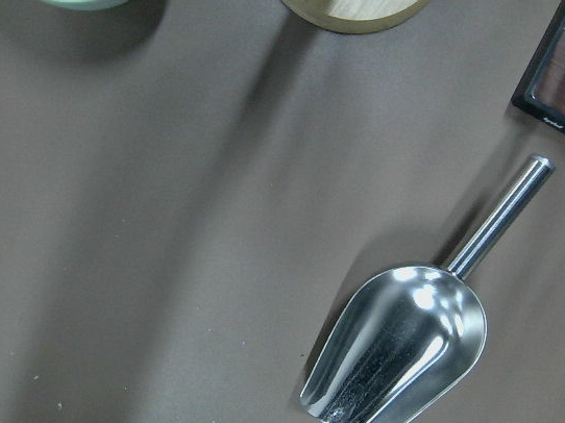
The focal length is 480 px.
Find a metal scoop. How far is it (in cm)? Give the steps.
Pixel: (408, 336)
Edges: (411, 264), (481, 350)
Apparent size = sqrt((481 - 411)^2 + (350 - 264)^2) = 111 px
Actual size: about 7.8 cm
Distance from the camera = focal length * actual size / apparent size = 480 * 7.8 / 111 = 33.7 cm
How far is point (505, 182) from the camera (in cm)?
36.7
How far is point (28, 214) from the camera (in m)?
0.345
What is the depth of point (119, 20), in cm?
33.9
